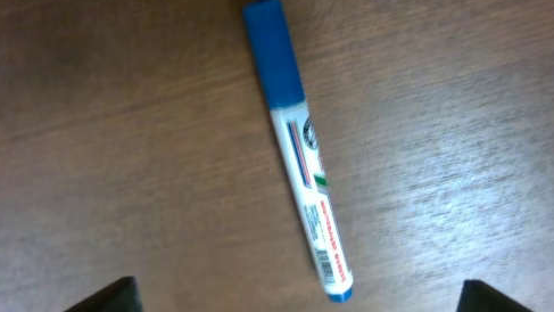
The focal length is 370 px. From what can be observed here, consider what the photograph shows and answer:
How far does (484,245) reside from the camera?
0.178m

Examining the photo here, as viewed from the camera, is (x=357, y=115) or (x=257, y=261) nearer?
(x=357, y=115)

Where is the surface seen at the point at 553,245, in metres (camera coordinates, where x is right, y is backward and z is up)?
(0.141, -0.177, -0.046)

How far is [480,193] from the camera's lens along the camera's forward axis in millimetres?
167

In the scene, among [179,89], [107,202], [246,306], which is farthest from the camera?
[246,306]

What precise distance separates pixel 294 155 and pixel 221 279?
0.083 metres

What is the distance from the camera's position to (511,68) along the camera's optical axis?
14.6 cm

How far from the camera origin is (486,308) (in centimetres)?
7.8

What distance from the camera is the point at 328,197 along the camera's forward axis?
15.8 cm

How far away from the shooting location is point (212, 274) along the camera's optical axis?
188 millimetres

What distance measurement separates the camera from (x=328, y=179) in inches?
6.57

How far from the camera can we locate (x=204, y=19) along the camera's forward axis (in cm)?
14.3

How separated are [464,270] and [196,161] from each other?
0.478 ft

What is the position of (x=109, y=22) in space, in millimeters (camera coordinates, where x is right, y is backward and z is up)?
(-63, -145, 51)

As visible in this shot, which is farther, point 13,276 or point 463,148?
point 13,276

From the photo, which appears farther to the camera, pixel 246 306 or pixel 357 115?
pixel 246 306

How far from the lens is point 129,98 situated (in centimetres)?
15.6

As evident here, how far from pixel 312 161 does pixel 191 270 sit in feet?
0.289

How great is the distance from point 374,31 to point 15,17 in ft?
0.447

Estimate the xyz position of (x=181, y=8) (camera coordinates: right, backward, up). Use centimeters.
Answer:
(-3.6, -14.2, 5.5)

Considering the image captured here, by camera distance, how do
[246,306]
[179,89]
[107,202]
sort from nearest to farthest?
[179,89]
[107,202]
[246,306]

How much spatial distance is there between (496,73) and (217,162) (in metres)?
0.124

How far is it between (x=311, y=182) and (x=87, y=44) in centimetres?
10.3
